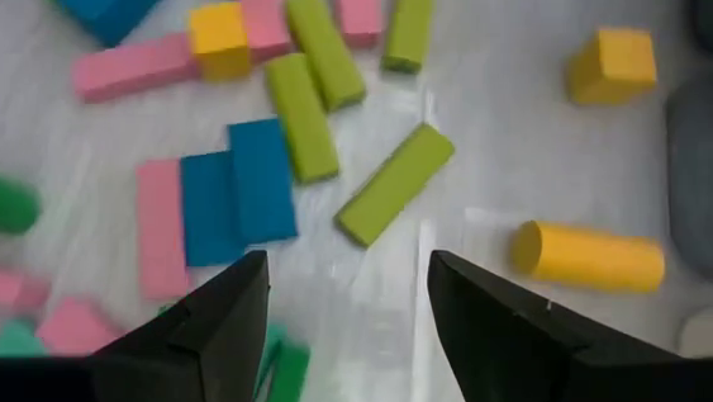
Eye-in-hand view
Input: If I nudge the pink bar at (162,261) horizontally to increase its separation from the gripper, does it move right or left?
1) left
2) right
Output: 1
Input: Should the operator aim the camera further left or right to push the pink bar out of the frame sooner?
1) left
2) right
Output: 2
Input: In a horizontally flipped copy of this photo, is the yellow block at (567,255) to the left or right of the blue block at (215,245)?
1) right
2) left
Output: 2
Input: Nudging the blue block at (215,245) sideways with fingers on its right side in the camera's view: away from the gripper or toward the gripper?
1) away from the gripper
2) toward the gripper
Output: 1
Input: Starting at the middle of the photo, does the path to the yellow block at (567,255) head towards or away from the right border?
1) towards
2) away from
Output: 1
